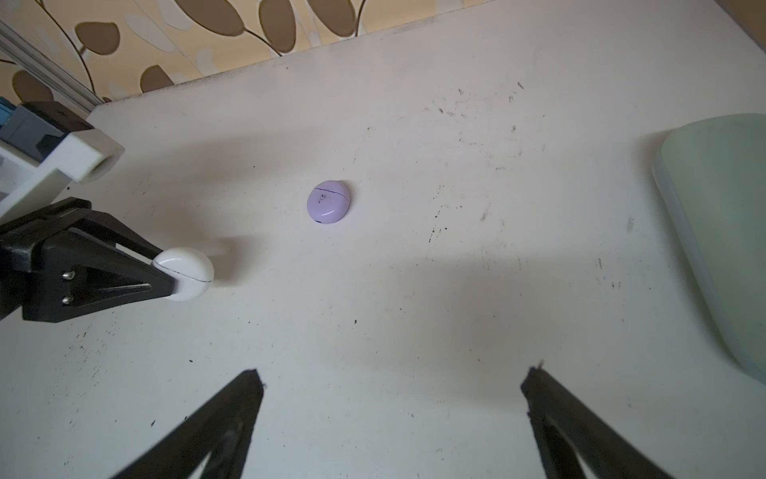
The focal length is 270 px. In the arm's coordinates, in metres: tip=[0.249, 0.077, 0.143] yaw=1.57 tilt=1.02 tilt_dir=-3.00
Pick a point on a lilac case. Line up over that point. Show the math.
Lilac case: pixel (328, 202)
Where the gripper would land: (429, 394)
Offset right in the image ≈ -0.093 m
Offset up in the image ≈ 0.172 m
Image right, in the arm's axes = (cos(yaw), sin(yaw)) = (cos(1.57), sin(1.57)) = (0.001, 1.000)
Image up, in the arm's axes = (-sin(yaw), cos(yaw)) = (-1.000, 0.001)
Move = offset right × image right + offset up × image up = -0.093 × (0.001, 1.000) + 0.172 × (-1.000, 0.001) = (-0.172, -0.093) m
New position = tip + move = (0.249, 0.077) + (-0.172, -0.093) = (0.077, -0.016) m
Distance to move = √((-0.172)² + (-0.093)²) = 0.196 m
Lined up before moving (within 0.02 m)? 0.196 ≥ 0.02, so no
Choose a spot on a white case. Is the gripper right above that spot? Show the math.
White case: pixel (186, 274)
Where the gripper would land: (429, 394)
Offset right in the image ≈ -0.206 m
Offset up in the image ≈ 0.092 m
Image right, in the arm's axes = (cos(yaw), sin(yaw)) = (cos(1.57), sin(1.57)) = (0.001, 1.000)
Image up, in the arm's axes = (-sin(yaw), cos(yaw)) = (-1.000, 0.001)
Move = offset right × image right + offset up × image up = -0.206 × (0.001, 1.000) + 0.092 × (-1.000, 0.001) = (-0.092, -0.206) m
New position = tip + move = (0.249, 0.077) + (-0.092, -0.206) = (0.157, -0.129) m
Distance to move = √((-0.092)² + (-0.206)²) = 0.226 m
Lined up (within 0.02 m)? 0.226 ≥ 0.02, so no
